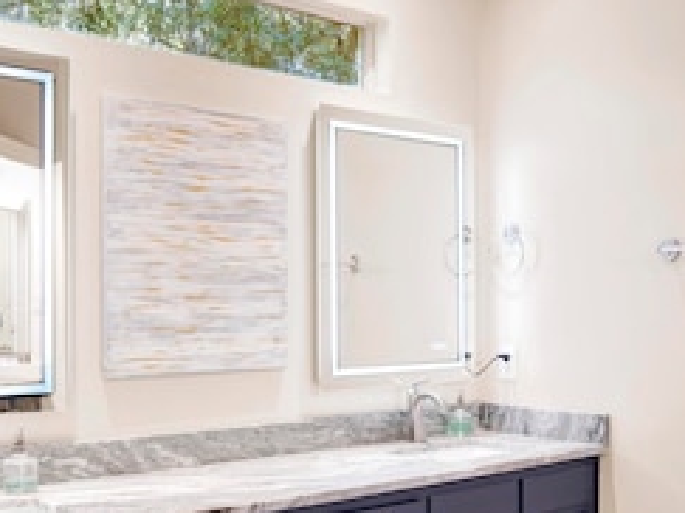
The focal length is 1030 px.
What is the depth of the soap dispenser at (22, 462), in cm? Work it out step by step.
Endpoints: (20, 432), (20, 493)
Actual span ≈ 14.9 cm
Span in pixels = 493 − 432 = 61 px
Distance from the camera = focal length × actual span ÷ span in pixels = 1030 × 14.9 ÷ 61 = 251.6 cm
